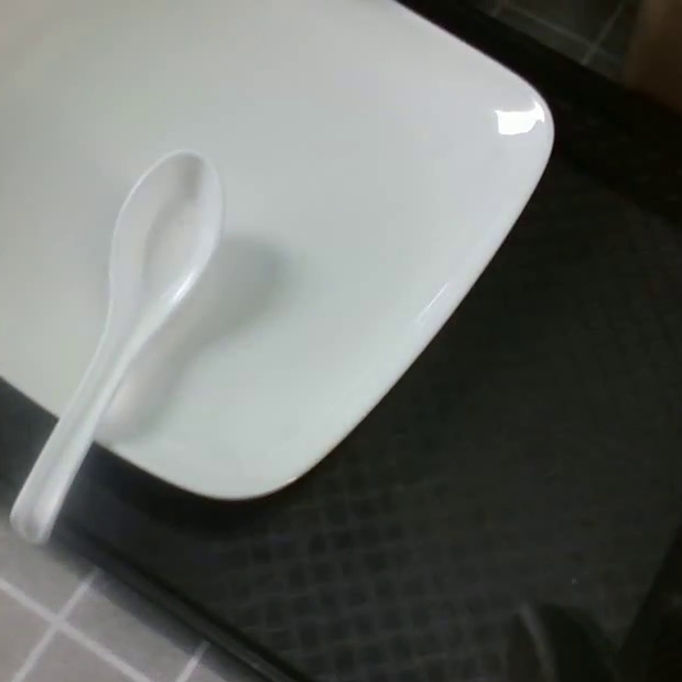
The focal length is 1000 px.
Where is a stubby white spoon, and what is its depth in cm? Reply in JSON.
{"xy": [171, 213], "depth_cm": 39.8}
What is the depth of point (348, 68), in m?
0.438
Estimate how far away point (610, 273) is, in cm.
42.0
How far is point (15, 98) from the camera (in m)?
0.428
